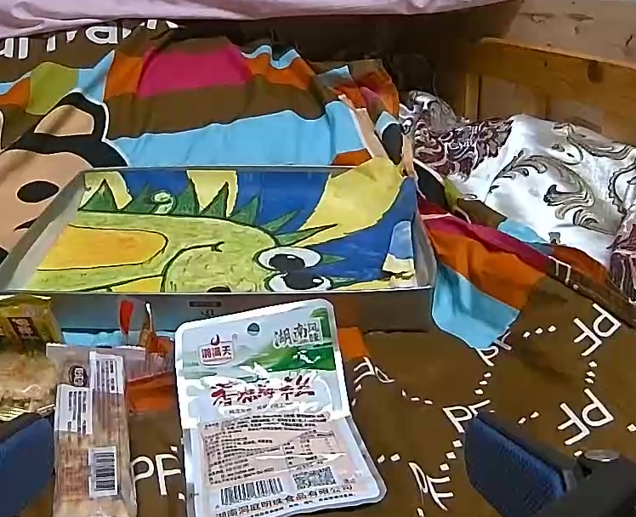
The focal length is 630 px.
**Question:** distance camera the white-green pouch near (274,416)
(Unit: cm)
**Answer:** 35.1 centimetres

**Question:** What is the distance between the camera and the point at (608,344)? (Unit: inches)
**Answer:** 13.8 inches

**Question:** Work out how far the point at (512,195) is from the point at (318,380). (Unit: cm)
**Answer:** 28.9 centimetres

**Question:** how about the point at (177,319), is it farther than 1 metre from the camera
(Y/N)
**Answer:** N

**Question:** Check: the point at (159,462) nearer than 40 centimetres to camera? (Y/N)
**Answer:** Y

